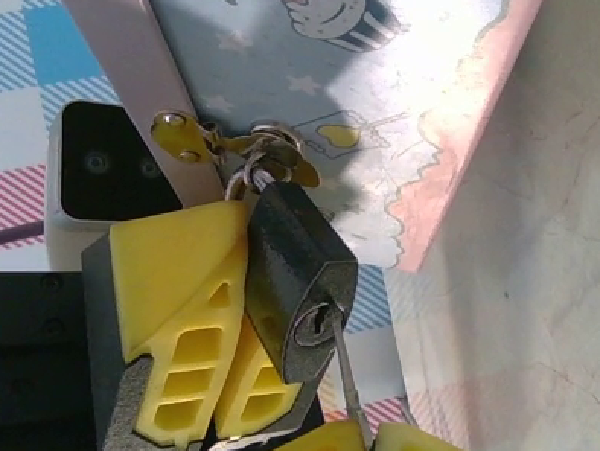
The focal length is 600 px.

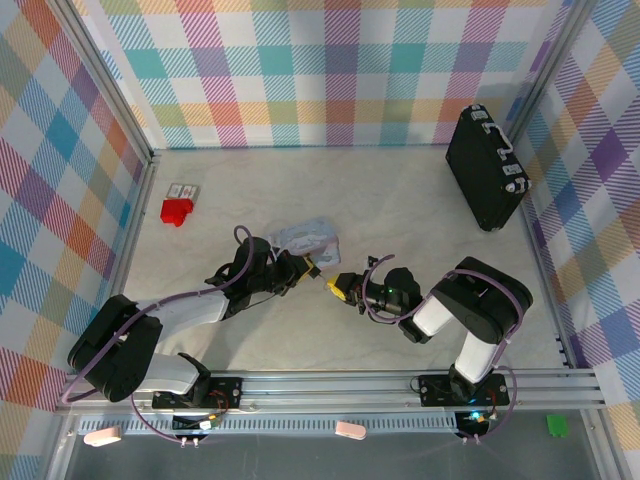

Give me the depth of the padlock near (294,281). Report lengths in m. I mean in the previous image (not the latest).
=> 0.114m.
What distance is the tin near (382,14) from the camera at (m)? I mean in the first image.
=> 0.103m.
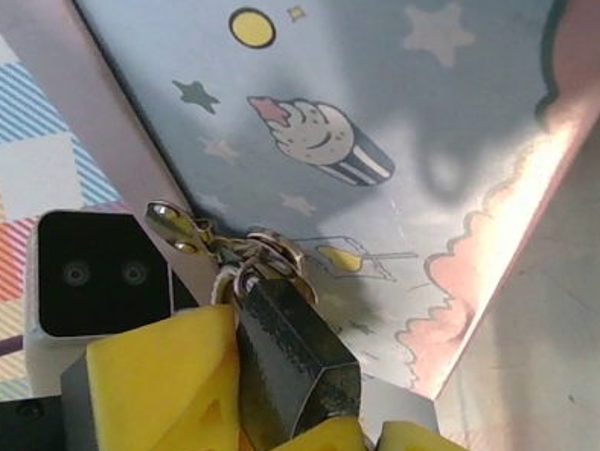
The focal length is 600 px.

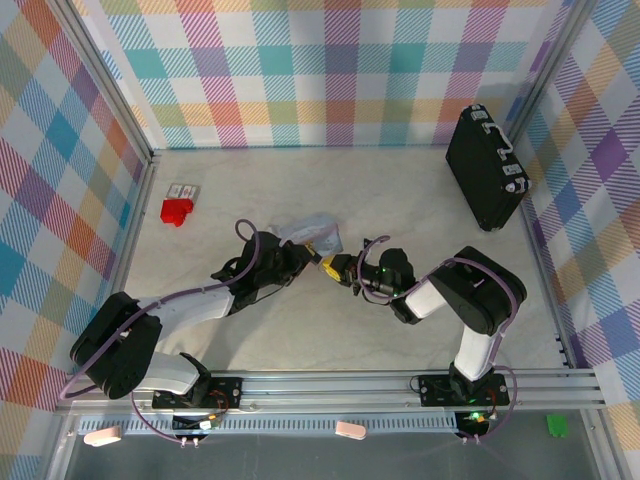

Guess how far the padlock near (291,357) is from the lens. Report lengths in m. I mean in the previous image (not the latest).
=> 0.107m.
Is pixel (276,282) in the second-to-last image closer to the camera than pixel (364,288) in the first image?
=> Yes.
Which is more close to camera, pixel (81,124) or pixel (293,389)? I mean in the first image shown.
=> Pixel (293,389).
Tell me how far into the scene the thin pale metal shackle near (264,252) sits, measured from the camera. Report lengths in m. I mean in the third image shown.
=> 0.127m.
